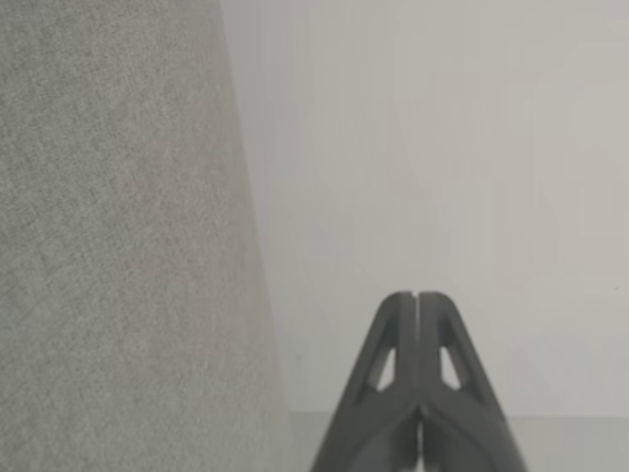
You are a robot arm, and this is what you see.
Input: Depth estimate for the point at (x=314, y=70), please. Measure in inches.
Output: 22.1 inches
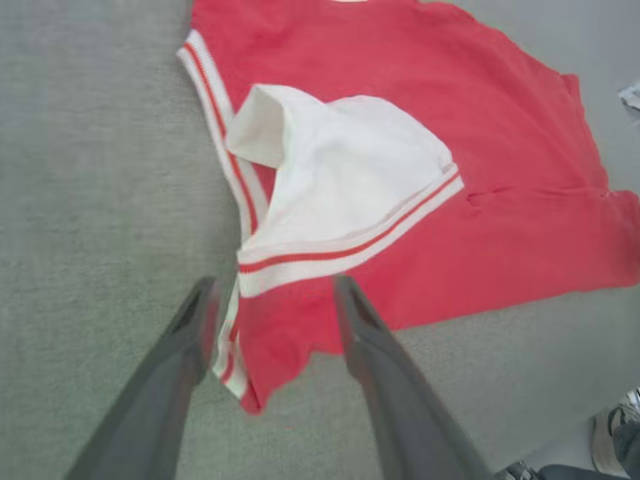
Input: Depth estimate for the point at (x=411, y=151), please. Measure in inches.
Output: 8.7 inches
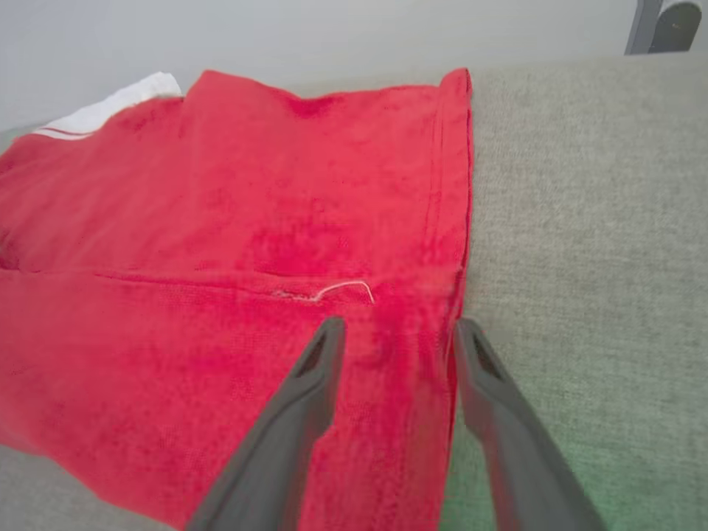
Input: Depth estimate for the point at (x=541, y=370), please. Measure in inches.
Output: 4.6 inches
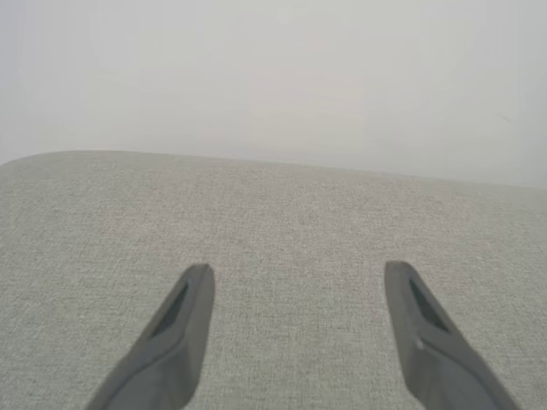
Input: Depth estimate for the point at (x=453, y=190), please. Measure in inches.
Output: 16.4 inches
